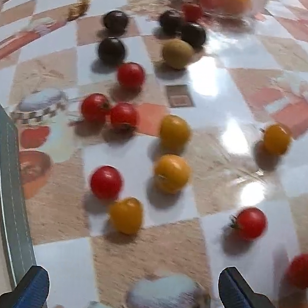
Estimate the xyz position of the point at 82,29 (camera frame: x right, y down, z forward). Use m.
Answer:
(-0.076, -0.147, 0.241)

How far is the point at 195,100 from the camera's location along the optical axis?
0.609 feet

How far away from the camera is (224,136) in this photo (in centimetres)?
16.9

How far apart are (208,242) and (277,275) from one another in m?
0.05

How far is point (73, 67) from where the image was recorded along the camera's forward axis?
207 millimetres

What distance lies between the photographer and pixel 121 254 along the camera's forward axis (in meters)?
0.13

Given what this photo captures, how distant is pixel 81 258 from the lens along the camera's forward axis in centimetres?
12.6

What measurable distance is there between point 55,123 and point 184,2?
240mm

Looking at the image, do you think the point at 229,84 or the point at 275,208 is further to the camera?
the point at 229,84

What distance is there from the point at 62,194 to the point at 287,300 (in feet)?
0.53

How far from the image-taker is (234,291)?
85 millimetres

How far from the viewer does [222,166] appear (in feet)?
0.52

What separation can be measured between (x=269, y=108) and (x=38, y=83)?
20.3 cm

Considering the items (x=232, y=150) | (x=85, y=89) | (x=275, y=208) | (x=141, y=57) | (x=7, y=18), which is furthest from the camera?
(x=7, y=18)

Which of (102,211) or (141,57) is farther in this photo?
(141,57)

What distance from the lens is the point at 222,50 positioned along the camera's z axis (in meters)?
0.22

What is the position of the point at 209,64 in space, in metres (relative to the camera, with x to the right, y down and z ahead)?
(0.051, -0.084, 0.209)
